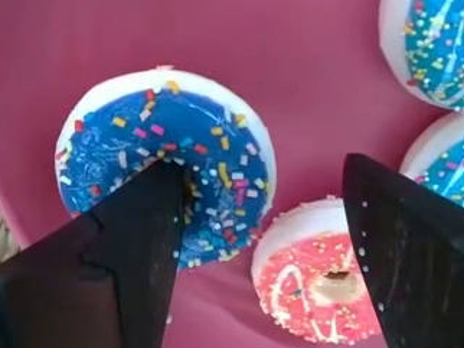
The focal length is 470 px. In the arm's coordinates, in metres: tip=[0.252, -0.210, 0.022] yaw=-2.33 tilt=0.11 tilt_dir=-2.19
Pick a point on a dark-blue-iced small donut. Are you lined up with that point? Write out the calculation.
Dark-blue-iced small donut: pixel (224, 171)
Where the gripper would land: (263, 187)
Gap right in the image ≈ -0.010 m
Gap up in the image ≈ 0.009 m
Image right, in the arm's axes = (cos(yaw), sin(yaw)) = (cos(-2.33), sin(-2.33)) = (-0.688, -0.725)
Image up, in the arm's axes = (-sin(yaw), cos(yaw)) = (0.725, -0.688)
Move = gap right * image right + gap up * image up = -0.010 * (-0.688, -0.725) + 0.009 * (0.725, -0.688) = (0.013, 0.001) m
New position = tip + move = (0.252, -0.210) + (0.013, 0.001) = (0.265, -0.209) m
Distance to move = sqrt(0.013^2 + 0.001^2) = 0.013 m
Lined up (within 0.02 m)? 0.013 < 0.02, so yes
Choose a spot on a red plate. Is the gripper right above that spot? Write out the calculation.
Red plate: pixel (235, 9)
Where the gripper would land: (263, 187)
Gap right in the image ≈ -0.005 m
Gap up in the image ≈ 0.039 m
Image right, in the arm's axes = (cos(yaw), sin(yaw)) = (cos(-2.33), sin(-2.33)) = (-0.688, -0.725)
Image up, in the arm's axes = (-sin(yaw), cos(yaw)) = (0.725, -0.688)
Move = gap right * image right + gap up * image up = -0.005 * (-0.688, -0.725) + 0.039 * (0.725, -0.688) = (0.032, -0.023) m
New position = tip + move = (0.252, -0.210) + (0.032, -0.023) = (0.284, -0.233) m
Distance to move = sqrt(0.032^2 + (-0.023)^2) = 0.039 m
Lined up (within 0.02 m)? 0.039 >= 0.02, so no
